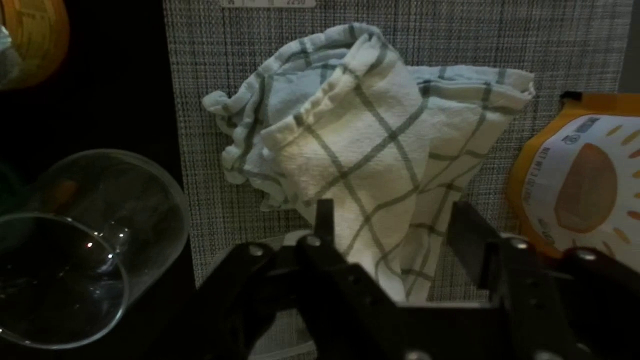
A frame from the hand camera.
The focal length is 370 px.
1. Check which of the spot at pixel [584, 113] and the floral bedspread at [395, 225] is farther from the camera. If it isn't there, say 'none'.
none
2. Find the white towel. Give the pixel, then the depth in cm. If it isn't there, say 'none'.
[365, 135], 20.8 cm
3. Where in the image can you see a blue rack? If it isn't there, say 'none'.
none
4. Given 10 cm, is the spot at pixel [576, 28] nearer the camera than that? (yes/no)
no
